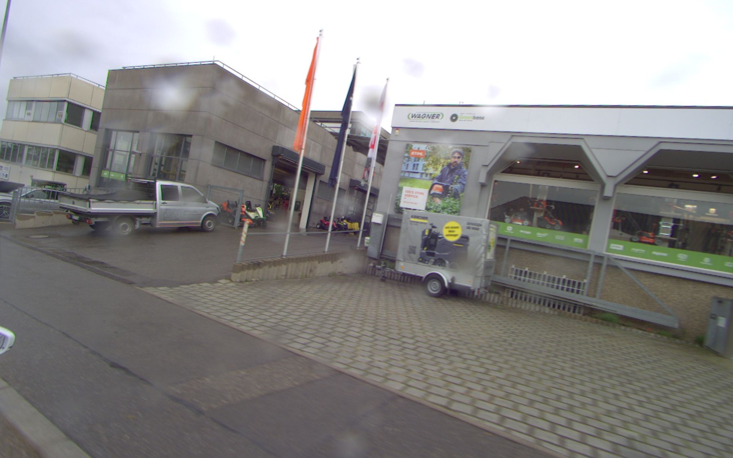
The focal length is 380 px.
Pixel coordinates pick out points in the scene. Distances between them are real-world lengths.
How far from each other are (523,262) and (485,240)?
8.38 feet

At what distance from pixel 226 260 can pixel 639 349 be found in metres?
10.1

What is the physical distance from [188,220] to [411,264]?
30.4ft

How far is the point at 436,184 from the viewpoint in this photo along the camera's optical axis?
13.5 metres

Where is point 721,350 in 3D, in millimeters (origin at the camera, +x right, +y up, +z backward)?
(7878, -2386, -8398)

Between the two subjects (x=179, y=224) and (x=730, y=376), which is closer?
(x=730, y=376)

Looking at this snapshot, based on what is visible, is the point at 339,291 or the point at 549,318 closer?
the point at 339,291

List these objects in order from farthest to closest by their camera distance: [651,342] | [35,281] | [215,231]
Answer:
[215,231] > [651,342] > [35,281]

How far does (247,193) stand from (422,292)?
14.0 metres

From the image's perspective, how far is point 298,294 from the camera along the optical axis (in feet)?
27.9

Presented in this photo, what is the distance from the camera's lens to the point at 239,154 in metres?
21.1

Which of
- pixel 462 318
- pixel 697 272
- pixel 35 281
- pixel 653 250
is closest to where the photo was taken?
pixel 35 281

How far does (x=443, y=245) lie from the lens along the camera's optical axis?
11.0 meters

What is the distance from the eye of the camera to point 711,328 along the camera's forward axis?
9186mm

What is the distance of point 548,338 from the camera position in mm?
7563

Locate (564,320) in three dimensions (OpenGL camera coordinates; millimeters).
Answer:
(5407, -2140, -10382)

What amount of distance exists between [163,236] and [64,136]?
766 inches

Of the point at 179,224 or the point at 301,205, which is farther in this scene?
the point at 301,205

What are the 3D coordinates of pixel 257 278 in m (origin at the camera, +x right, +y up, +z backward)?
(-2.73, -0.94, -9.27)

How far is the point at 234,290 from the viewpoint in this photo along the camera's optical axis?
796 centimetres

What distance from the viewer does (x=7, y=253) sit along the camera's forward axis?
28.8 ft

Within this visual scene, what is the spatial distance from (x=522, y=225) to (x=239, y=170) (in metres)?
15.6

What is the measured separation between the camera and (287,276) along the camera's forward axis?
10.2 meters
